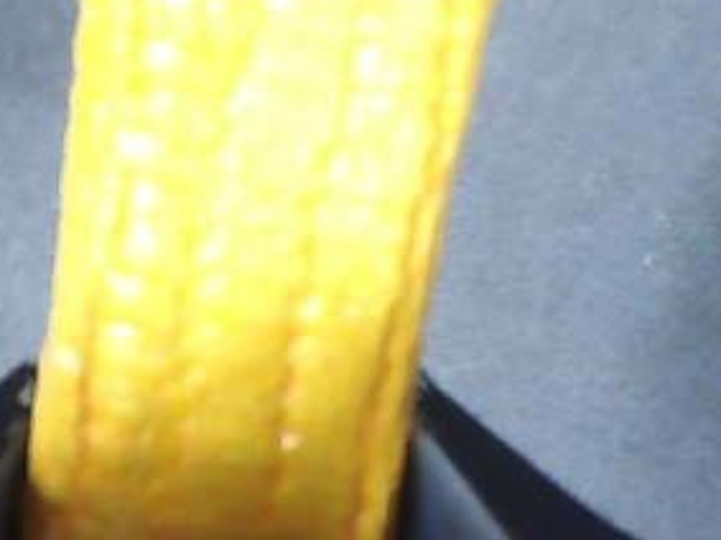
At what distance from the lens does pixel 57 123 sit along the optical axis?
40.8 centimetres

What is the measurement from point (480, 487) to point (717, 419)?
11.17 inches

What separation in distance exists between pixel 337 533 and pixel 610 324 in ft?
0.939

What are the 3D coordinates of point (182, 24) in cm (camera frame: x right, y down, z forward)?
(-1.5, -2.0, 9.3)

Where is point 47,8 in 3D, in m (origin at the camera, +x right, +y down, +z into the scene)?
(-0.118, -0.099, 0.420)

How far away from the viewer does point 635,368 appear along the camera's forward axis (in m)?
0.376

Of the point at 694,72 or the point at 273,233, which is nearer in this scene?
the point at 273,233

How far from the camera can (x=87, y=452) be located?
0.333ft

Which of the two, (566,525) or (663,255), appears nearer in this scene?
(566,525)

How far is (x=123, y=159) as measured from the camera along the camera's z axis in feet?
0.313

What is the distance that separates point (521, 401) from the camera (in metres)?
0.375

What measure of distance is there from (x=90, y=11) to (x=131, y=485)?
0.042m

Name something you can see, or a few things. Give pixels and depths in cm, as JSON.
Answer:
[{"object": "corn", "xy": [271, 149], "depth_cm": 9.6}]

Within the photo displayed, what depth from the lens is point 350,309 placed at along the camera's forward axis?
0.100 metres

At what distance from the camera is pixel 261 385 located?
10.0 cm

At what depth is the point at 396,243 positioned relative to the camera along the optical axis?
0.100 metres

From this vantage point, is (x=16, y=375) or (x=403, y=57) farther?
(x=16, y=375)
